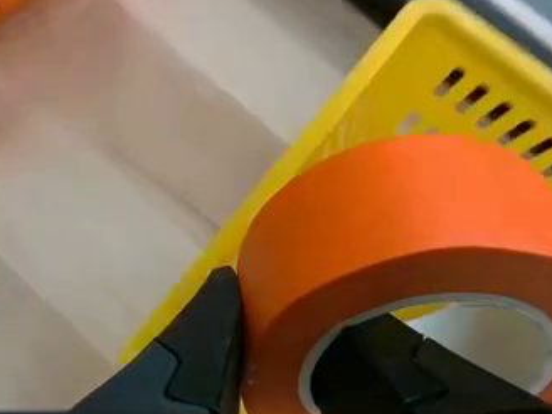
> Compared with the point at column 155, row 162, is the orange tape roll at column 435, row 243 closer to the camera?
Yes.
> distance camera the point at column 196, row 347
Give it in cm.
Approximately 7.2 cm.
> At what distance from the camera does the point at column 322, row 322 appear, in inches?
Approximately 3.2 in.
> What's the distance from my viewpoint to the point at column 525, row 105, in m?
Approximately 0.138 m.
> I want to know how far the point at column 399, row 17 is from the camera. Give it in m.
Approximately 0.129 m.
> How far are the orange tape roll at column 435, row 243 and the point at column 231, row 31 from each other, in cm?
Approximately 13.7 cm.
